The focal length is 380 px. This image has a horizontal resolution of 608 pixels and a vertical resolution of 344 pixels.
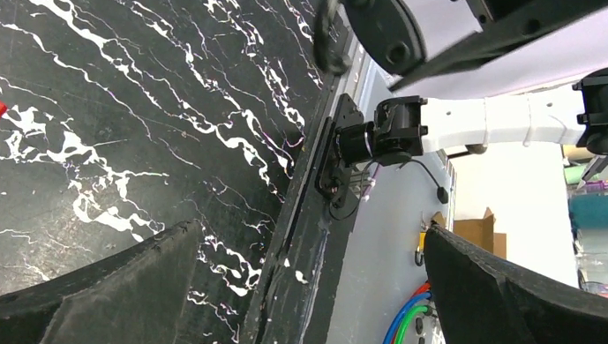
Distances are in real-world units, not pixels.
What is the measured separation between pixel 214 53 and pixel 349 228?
0.335 meters

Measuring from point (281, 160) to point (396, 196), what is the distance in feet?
1.151

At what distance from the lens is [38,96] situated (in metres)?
0.299

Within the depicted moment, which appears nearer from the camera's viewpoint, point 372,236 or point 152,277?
point 152,277

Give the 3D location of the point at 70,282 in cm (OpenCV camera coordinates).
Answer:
(-5.2, 2.5, 8.5)

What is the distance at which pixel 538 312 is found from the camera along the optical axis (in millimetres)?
70

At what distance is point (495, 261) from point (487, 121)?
1.447ft

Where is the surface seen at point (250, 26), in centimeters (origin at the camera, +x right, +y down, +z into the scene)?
(-7.0, -19.1, 50.8)

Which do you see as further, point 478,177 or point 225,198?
point 478,177

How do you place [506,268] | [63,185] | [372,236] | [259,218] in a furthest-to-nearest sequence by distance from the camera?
[372,236], [259,218], [63,185], [506,268]

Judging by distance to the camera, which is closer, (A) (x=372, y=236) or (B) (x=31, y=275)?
(B) (x=31, y=275)

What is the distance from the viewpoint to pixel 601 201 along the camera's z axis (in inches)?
89.27

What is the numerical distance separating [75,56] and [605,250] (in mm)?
2849

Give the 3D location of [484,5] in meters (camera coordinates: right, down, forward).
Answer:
(0.116, -0.107, 0.243)

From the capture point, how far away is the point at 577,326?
0.060 m

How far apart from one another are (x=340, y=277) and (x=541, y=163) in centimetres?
247.4

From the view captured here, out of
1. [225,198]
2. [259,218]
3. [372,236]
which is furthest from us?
[372,236]

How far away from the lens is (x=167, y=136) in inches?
15.09

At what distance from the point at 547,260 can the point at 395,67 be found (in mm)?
2502

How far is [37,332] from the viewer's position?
64 mm

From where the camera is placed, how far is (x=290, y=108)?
0.548 meters

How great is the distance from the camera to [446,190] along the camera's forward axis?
40.22 inches

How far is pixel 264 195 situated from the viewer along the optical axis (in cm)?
47.8
